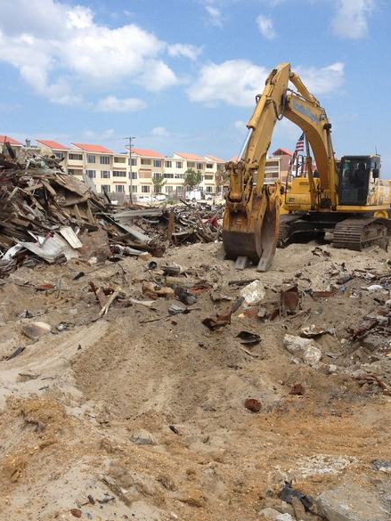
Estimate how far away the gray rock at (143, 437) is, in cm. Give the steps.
Endpoints: (130, 439), (154, 439)
Actual size ≈ 22.3 cm
Apparent size = 154 - 130 = 24 px
Focal length ≈ 550 px
Depth = focal length · actual size / apparent size = 550 · 22.3 / 24 = 511.0 cm
